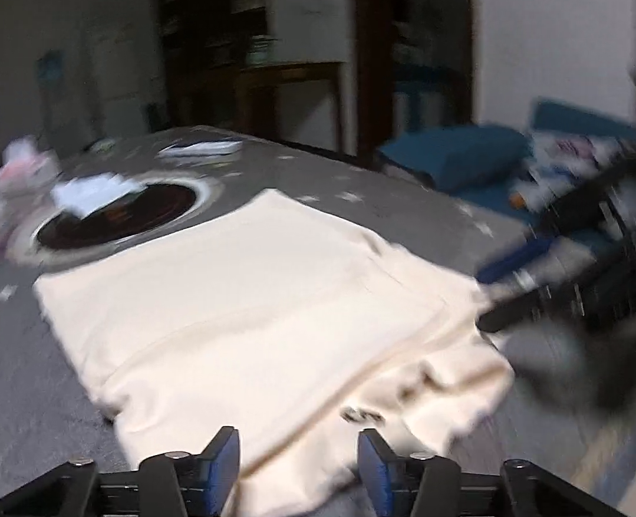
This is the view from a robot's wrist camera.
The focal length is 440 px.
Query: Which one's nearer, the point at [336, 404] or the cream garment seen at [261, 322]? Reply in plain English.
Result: The point at [336, 404] sits closer.
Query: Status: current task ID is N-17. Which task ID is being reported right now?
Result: The current task ID is N-17.
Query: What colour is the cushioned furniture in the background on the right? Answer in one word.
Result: Blue
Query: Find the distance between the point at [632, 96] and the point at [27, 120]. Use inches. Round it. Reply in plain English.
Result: My estimate is 199 in.
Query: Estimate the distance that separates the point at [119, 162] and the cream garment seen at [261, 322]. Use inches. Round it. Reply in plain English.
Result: It comes to 28 in.
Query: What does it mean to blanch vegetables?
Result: Boil briefly, then chill in ice water.
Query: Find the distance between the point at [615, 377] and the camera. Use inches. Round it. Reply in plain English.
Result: The point at [615, 377] sits about 9 in away.
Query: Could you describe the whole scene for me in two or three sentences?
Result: Pale fabric is spread over a grey-topped table, its near side bunched up, with black and blue gripper fingers at the bottom and right edges. Behind it on the table is a dark round area with something white resting on it. Further back there are blue cushioned furnishings, a wooden table and a doorway, all rather blurry.
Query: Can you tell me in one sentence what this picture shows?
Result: A piece of cream cloth lies partly folded on a grey surface, with robot gripper jaws around it in a home-like room.
